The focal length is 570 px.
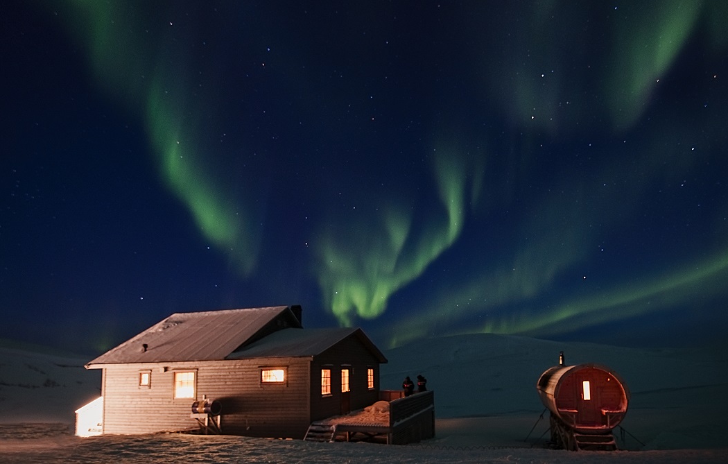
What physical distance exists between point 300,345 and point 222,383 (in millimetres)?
3744

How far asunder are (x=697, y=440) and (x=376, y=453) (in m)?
17.7

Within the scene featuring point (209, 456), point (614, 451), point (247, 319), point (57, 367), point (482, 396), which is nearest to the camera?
point (209, 456)

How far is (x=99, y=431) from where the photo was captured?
28277 millimetres

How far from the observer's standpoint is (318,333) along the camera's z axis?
2665 centimetres

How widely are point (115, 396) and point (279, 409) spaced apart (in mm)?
8928

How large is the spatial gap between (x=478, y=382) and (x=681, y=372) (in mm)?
24652

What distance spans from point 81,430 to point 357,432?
51.8 feet

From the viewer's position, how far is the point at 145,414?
84.6 ft

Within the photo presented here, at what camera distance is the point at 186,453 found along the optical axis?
17693 mm

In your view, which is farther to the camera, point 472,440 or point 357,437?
point 472,440

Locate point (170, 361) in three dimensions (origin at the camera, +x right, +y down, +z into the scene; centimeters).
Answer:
(-858, 578, 2534)

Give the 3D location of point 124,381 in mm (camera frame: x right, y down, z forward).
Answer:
(-11193, 7016, 26640)

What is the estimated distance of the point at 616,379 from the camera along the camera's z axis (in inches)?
840

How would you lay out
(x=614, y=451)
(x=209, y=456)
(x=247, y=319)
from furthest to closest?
(x=247, y=319), (x=614, y=451), (x=209, y=456)

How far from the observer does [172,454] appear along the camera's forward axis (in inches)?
693

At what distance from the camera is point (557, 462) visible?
51.2ft

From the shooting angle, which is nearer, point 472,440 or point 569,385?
point 569,385

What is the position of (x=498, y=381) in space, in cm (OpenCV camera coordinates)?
(1702, 1898, 7277)

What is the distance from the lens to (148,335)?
1182 inches

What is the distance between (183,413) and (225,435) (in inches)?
103

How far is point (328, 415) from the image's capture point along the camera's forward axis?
24.3 metres

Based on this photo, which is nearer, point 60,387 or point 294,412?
point 294,412
